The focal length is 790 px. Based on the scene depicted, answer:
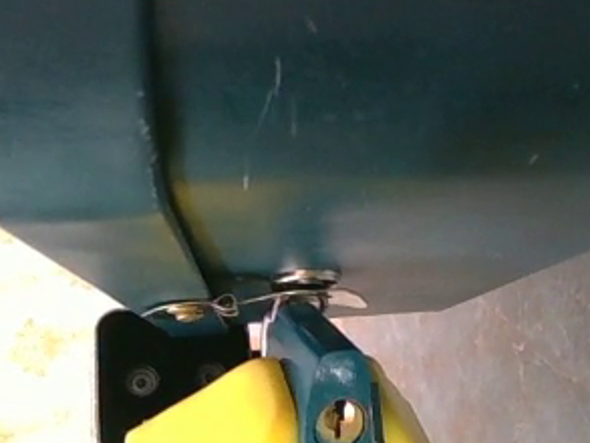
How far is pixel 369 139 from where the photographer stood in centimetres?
7.0

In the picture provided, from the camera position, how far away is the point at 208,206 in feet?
0.27

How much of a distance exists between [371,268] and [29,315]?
0.74 meters

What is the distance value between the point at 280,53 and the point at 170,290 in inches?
2.70

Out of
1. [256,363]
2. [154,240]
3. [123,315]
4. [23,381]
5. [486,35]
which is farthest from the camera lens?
[23,381]

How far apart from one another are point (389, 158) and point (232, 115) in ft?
0.05

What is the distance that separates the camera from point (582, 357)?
21.8 cm

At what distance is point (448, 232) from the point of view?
0.317ft

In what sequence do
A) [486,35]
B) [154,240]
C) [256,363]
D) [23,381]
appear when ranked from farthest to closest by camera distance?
[23,381] > [256,363] > [154,240] > [486,35]

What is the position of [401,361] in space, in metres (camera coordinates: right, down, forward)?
(0.069, 0.090, 0.503)

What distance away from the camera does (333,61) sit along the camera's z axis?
0.220ft

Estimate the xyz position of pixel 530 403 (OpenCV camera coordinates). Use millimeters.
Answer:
(85, 66, 277)

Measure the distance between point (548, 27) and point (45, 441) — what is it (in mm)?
778

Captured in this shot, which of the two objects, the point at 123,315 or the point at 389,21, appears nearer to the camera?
the point at 389,21

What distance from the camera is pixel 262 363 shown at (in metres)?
0.13

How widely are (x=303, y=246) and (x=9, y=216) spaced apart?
0.130 feet

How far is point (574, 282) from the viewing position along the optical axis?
209mm

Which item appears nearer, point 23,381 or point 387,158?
point 387,158

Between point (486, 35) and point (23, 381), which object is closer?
point (486, 35)

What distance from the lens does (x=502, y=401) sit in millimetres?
311

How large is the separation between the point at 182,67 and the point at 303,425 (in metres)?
0.07

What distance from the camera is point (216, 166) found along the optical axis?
0.07 metres

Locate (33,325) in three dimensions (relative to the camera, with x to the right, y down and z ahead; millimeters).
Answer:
(-252, 101, 805)
